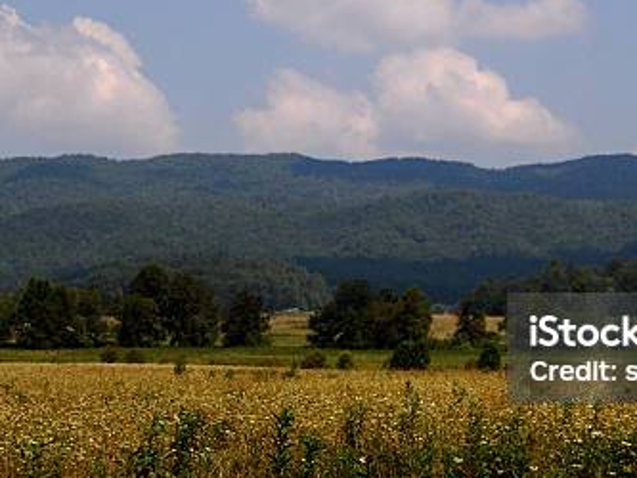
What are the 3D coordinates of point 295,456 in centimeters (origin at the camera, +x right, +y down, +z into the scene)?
(-25, 242, 1196)

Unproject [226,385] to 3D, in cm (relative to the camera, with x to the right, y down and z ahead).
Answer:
(-261, 419, 3088)

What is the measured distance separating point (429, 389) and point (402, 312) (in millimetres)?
53717

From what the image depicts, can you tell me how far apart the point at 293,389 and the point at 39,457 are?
15.6m

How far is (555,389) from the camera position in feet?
56.1

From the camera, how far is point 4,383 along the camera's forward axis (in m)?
30.9

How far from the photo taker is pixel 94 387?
29.2 m

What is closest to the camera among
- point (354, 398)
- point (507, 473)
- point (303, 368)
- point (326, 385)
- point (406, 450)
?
point (507, 473)

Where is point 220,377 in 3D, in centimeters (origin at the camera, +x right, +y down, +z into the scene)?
(-339, 487, 3781)

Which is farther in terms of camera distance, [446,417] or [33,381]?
[33,381]

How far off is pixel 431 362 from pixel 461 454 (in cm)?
5253

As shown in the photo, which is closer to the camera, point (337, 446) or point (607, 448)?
point (607, 448)

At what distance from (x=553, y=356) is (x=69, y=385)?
1812 cm

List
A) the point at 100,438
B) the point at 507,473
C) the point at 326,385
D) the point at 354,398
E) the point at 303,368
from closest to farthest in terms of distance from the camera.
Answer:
the point at 507,473
the point at 100,438
the point at 354,398
the point at 326,385
the point at 303,368

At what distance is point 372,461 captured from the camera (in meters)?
10.7

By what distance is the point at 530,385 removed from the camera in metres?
17.8

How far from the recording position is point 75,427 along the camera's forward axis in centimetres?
1473

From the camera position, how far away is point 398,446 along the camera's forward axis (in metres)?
12.5

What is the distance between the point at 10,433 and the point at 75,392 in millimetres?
12161

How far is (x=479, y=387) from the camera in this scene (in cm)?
2792

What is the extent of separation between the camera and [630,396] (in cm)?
1611

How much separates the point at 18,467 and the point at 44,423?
4012mm
